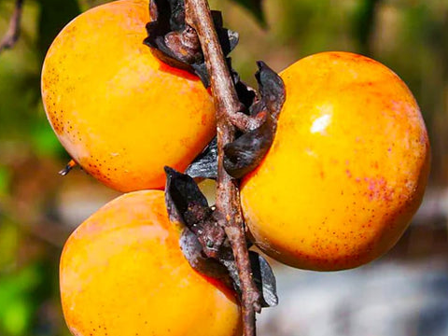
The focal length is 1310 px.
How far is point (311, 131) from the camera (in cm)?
39.9
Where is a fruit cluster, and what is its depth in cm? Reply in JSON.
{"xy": [284, 166], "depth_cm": 39.9}
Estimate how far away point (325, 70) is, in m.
0.41
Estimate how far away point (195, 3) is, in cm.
39.0
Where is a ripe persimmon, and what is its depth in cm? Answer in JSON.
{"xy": [338, 164], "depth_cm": 39.5}
